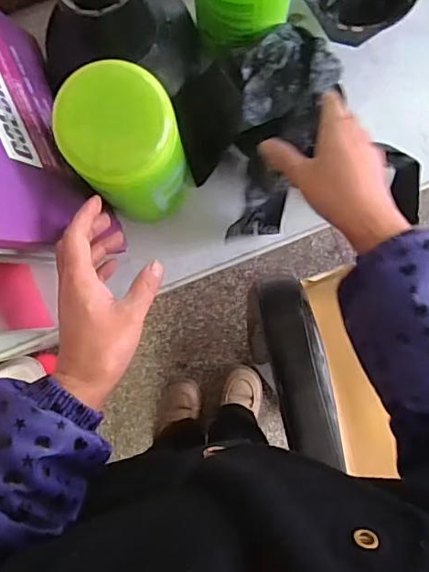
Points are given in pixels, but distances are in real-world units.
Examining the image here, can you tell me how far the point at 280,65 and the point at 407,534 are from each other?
0.410 m

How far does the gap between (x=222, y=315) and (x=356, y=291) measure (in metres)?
0.926

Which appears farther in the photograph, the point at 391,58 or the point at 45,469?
the point at 391,58

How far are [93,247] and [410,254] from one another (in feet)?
0.801

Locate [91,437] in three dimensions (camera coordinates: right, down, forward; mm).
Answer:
(-80, 101, 331)

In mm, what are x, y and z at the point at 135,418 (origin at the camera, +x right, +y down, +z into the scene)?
(-195, 334, 1257)

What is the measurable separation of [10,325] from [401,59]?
48.0cm

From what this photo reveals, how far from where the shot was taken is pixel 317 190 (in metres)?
0.387

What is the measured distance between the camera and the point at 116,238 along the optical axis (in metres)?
0.433

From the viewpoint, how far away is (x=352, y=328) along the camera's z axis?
0.372 meters

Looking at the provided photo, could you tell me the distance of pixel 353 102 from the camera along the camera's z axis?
21.84 inches

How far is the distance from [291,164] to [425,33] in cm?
28.2

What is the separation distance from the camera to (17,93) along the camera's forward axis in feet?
1.546

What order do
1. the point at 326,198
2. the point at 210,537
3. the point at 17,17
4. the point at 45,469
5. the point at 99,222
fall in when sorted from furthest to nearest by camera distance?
1. the point at 17,17
2. the point at 99,222
3. the point at 326,198
4. the point at 45,469
5. the point at 210,537

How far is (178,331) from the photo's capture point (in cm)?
126.3

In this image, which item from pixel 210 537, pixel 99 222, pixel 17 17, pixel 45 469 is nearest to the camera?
pixel 210 537

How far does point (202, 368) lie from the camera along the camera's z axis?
1272mm

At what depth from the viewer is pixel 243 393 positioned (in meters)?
1.208

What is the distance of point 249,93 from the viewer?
47.9 centimetres

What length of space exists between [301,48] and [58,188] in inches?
10.13

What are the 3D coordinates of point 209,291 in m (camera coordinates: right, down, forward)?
(-0.012, 0.017, 1.275)

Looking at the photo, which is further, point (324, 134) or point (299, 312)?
point (299, 312)

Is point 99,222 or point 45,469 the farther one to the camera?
point 99,222
